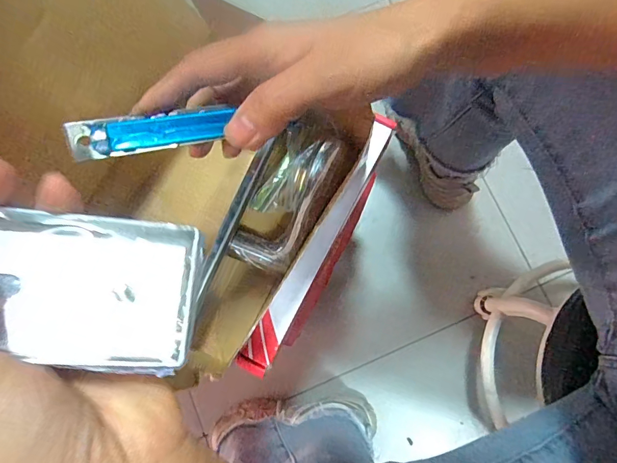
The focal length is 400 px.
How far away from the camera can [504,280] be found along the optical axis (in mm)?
662

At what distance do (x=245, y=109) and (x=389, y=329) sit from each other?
22.50 inches

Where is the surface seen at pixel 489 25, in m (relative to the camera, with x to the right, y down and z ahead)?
(0.085, -0.097, 0.187)

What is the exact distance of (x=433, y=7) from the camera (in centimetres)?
18.6

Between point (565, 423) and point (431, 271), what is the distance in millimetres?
364

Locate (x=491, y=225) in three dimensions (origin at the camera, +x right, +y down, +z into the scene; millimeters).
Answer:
(310, -11, 677)

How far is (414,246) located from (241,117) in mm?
567

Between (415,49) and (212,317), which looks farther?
(212,317)

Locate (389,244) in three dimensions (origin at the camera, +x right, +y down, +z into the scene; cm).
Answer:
(14.1, 2.3, 69.3)

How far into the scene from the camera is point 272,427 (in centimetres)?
46.8

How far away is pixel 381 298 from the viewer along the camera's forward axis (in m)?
0.69

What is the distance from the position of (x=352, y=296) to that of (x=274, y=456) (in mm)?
326

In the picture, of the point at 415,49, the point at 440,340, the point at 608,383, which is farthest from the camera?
the point at 440,340

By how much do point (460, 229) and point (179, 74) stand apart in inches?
23.39

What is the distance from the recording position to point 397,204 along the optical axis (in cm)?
69.0

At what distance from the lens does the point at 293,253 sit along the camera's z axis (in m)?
0.32

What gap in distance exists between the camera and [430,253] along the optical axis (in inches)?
27.14

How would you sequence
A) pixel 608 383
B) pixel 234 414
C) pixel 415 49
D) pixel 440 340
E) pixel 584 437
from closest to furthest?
pixel 415 49 < pixel 584 437 < pixel 608 383 < pixel 234 414 < pixel 440 340

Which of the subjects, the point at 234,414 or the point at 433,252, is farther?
the point at 433,252

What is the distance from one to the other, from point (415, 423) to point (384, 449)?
64 millimetres

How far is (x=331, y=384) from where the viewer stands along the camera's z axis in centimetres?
63.1

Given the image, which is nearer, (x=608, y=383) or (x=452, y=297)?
(x=608, y=383)

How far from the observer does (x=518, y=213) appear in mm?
664
